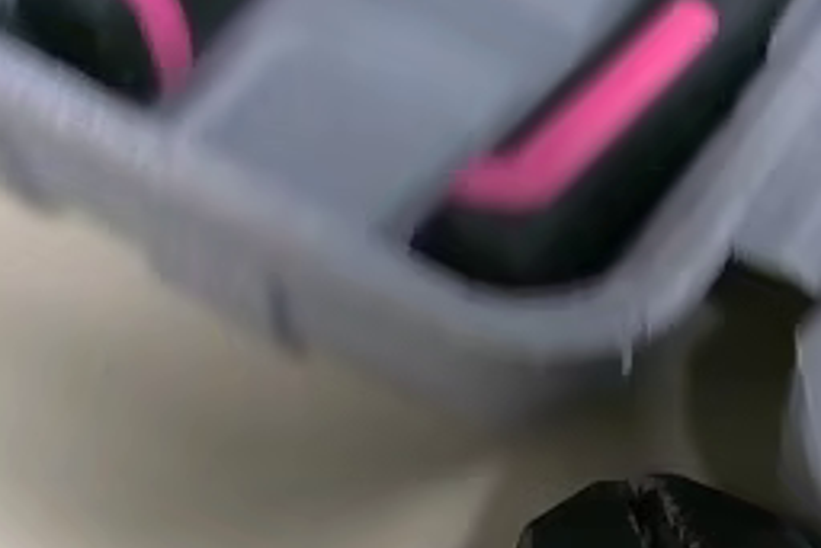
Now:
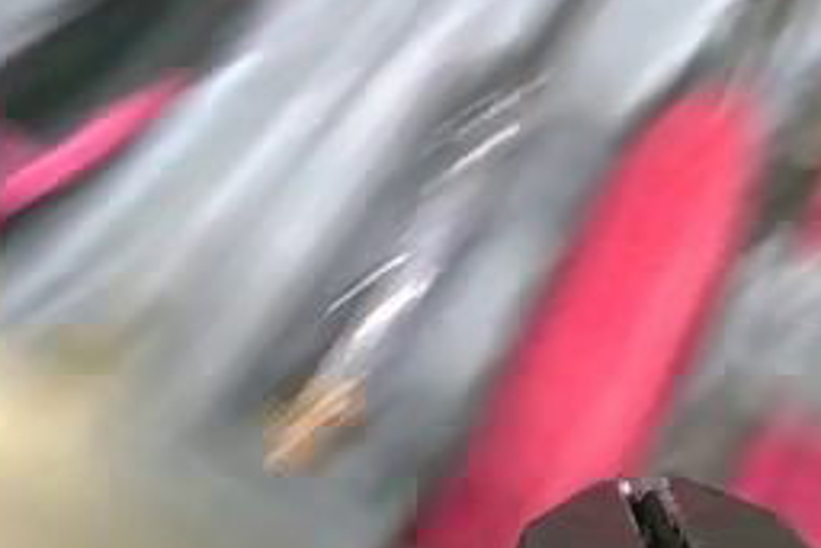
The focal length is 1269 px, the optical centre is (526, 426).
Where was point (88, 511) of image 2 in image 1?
out of view
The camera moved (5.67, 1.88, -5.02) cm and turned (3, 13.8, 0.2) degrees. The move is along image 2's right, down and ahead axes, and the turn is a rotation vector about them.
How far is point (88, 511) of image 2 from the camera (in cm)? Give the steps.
Same point in image 1: out of view, so can't triangulate
Depth by eye ≈ 15.1 cm
